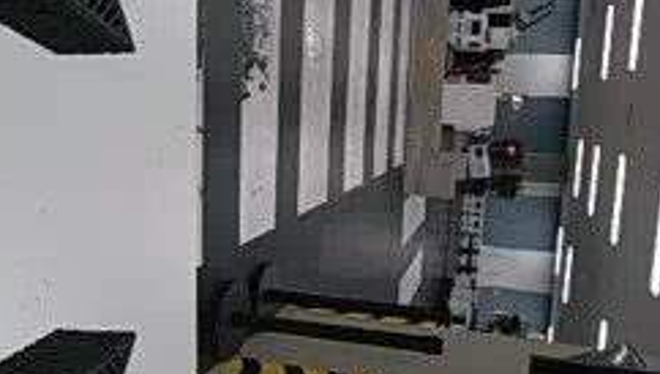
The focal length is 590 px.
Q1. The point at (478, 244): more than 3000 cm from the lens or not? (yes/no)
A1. no

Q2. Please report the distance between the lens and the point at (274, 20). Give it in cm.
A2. 274 cm

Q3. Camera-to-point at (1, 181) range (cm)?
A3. 38 cm

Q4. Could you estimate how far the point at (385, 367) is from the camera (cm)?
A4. 249 cm

